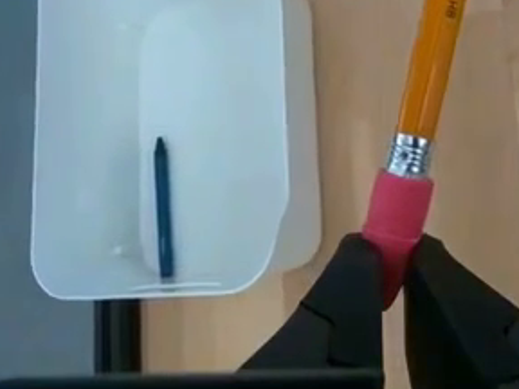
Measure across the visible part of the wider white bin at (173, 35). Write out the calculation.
True size ~ 15.2 cm
Opposite edges: (37, 106), (314, 94)
Size in pixels = sqrt((314 - 37)**2 + (106 - 94)**2) = 277 px
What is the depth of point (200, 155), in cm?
36.8
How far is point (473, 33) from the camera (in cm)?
32.9
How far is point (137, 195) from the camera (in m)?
0.374
